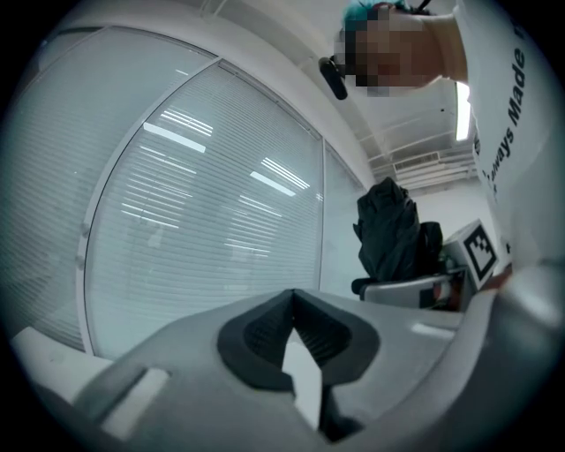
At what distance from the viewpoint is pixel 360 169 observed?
2.444 metres

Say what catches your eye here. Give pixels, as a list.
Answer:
- umbrella (387, 229)

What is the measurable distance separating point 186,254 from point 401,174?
4.429 meters

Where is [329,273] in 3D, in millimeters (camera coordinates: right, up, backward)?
(422, -442, -1162)

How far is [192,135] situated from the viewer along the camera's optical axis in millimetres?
549

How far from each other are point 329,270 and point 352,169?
1769mm

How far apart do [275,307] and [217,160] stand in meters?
0.786

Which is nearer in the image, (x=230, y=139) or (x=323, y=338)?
(x=323, y=338)

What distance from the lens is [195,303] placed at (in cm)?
49.8

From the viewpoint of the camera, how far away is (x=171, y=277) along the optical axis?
451 mm

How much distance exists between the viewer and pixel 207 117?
1.983ft

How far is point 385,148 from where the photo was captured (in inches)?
103.33

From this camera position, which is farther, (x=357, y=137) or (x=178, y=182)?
(x=357, y=137)

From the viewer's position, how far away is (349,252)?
1.482 meters

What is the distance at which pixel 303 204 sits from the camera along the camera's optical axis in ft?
3.443

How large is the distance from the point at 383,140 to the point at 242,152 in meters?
3.521

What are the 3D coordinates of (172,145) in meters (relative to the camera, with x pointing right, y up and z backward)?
(-0.553, 0.400, -0.484)

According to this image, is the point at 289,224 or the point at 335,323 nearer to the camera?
the point at 335,323
